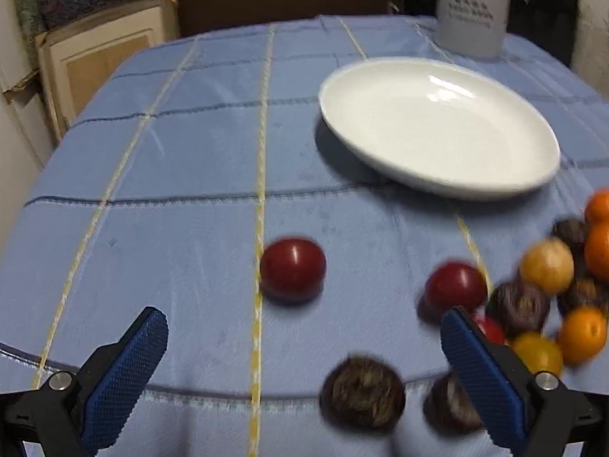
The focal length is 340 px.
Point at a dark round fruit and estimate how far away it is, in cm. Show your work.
Pixel: (294, 263)
Opposite edges: (259, 270), (325, 270)
Apparent size = 325 - 259 = 66 px
Real size: about 3.8 cm
Depth = focal length * real size / apparent size = 340 * 3.8 / 66 = 19.6 cm
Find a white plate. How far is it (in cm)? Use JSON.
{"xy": [439, 128], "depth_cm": 32.8}
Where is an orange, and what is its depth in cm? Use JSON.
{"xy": [576, 330], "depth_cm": 14.2}
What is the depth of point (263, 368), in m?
0.18
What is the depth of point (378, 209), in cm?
26.1
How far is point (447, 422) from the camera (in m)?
0.14
